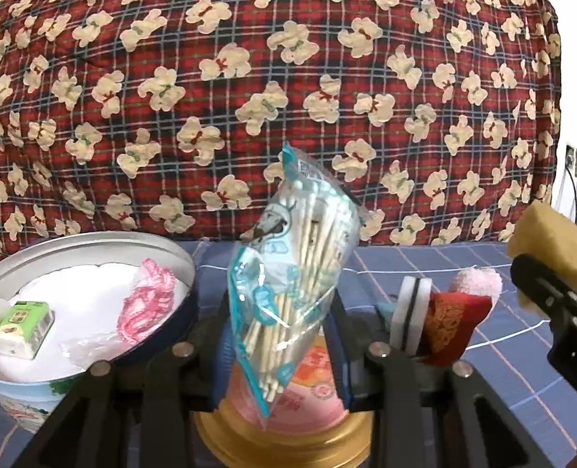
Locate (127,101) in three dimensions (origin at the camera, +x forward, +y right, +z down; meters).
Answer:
(0.347, -0.247, -0.204)

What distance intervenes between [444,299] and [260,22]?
0.434 m

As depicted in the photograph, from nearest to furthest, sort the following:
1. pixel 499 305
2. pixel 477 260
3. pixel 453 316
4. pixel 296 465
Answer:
1. pixel 296 465
2. pixel 453 316
3. pixel 499 305
4. pixel 477 260

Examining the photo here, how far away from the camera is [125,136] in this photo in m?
0.373

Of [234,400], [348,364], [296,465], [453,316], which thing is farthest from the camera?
[453,316]

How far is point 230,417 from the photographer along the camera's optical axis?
124 mm

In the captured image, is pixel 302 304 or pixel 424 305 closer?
pixel 302 304

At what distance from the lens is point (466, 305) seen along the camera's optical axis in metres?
0.206

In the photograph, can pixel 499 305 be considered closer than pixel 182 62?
Yes

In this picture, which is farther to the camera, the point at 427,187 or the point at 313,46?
the point at 427,187

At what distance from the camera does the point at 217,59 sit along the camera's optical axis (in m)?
0.350

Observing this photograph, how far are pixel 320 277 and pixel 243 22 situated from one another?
1.330 feet

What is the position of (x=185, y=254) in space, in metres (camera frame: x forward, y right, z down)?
(0.280, -0.107, 0.022)

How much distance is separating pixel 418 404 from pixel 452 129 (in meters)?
0.552

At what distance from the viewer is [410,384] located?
62mm

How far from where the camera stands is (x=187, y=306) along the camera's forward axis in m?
0.199

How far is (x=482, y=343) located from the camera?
0.244 meters

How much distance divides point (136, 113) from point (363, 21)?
1.274 feet

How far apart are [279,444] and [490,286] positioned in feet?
0.880

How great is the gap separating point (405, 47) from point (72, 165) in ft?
2.010

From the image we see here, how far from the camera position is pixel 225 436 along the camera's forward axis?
0.382 feet

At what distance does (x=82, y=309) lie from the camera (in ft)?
0.826

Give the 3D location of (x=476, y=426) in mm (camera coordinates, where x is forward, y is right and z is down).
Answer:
(44, 46, 47)
